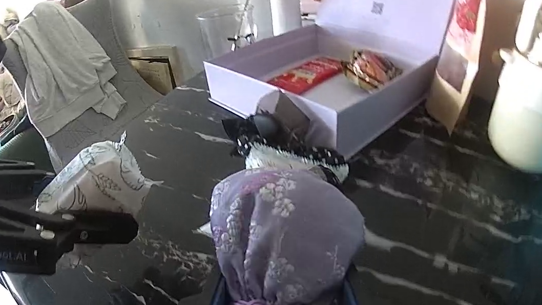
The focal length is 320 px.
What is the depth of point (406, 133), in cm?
32.7
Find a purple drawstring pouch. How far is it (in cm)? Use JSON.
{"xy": [288, 234], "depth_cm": 9.8}
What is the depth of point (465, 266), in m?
0.203
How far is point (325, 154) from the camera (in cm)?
27.6
